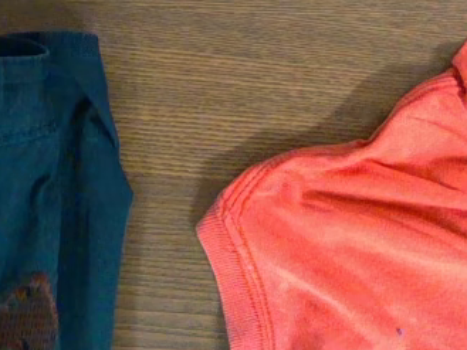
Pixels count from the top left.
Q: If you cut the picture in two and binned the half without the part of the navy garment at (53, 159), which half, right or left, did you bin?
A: right
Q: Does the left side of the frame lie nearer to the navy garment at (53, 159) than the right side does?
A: yes
